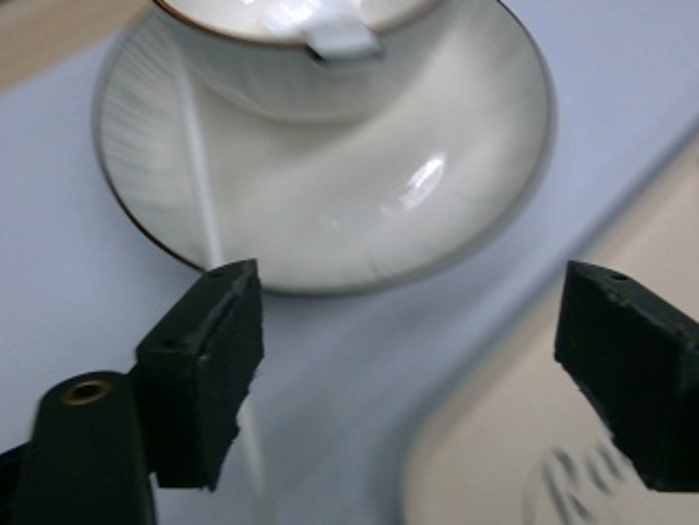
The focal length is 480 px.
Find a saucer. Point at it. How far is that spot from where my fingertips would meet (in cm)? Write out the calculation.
Where the fingertips would meet: pixel (409, 294), depth ≈ 11.4 cm
Saucer: pixel (354, 202), depth ≈ 19.6 cm
Forward = object depth − fingertip depth = 19.6 − 11.4 = 8.2 cm
Right of the fingertips ≈ -1.6 cm
Down from the fingertips ≈ -3.2 cm
Distance = √(forward² + right² + down²) = √(8.2² + (-1.6)² + (-3.2)²) = 8.9 cm
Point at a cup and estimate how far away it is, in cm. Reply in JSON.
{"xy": [282, 82], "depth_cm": 15.1}
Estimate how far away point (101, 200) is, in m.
0.205
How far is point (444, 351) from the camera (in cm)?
18.0
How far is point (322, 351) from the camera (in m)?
0.181
